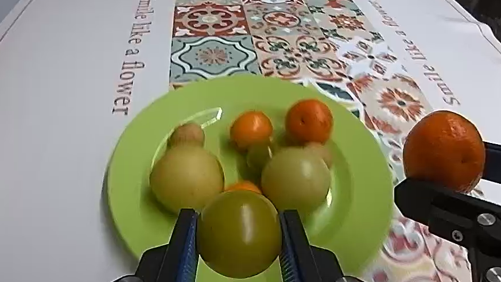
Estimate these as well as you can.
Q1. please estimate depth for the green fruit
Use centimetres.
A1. 10.2 centimeters or so.

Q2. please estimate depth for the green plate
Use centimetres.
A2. 25.3 centimeters or so.

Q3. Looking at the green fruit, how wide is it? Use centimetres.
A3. 2.6 centimeters, roughly.

